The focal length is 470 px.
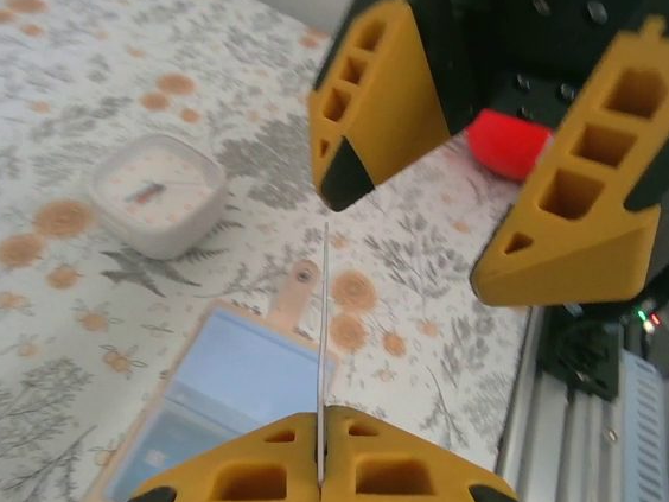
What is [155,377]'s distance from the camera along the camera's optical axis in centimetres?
29.9

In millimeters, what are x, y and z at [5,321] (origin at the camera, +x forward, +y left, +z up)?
(292, 216, -46)

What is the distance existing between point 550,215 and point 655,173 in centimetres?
2.0

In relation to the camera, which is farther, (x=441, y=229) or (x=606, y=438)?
(x=441, y=229)

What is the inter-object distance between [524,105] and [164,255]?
0.891 ft

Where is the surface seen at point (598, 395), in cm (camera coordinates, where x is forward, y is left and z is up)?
(39.2, -21.8, -12.0)

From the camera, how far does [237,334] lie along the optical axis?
1.064 ft

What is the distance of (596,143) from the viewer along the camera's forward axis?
0.346ft

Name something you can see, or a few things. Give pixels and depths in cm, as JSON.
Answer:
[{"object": "white square clock", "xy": [157, 194], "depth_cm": 35.4}, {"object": "holder", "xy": [223, 385], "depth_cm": 30.0}]

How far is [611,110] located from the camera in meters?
0.107

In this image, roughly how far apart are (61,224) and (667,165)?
377 millimetres

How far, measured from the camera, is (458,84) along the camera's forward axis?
0.558 feet

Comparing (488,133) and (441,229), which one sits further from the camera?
(488,133)

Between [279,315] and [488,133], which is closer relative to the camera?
[279,315]

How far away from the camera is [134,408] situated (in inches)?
11.14

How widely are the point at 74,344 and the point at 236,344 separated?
10.6cm

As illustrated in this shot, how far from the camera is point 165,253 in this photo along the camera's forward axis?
34.8cm

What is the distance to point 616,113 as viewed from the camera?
0.109 meters
